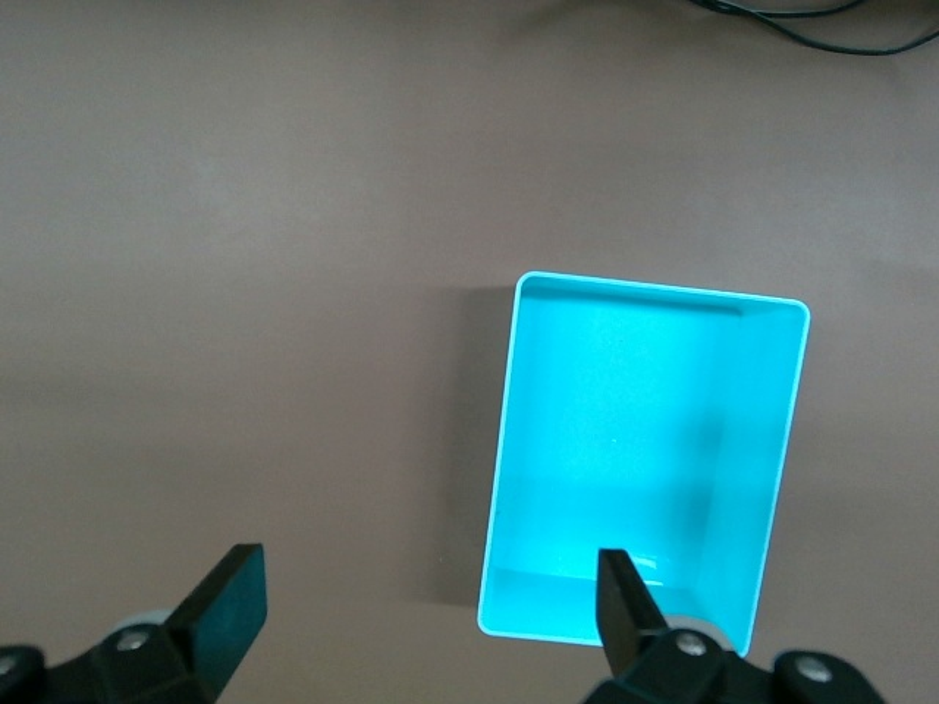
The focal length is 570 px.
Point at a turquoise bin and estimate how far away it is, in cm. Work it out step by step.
Pixel: (650, 399)
Endpoints: (498, 450), (779, 483)
Size in the image = sqrt((779 - 498)^2 + (483 - 450)^2) = 283 px
True size: about 25.6 cm
Depth = focal length * true size / size in the image = 570 * 25.6 / 283 = 51.6 cm
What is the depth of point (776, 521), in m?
0.584
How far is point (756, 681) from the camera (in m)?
0.101
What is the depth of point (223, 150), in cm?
55.9
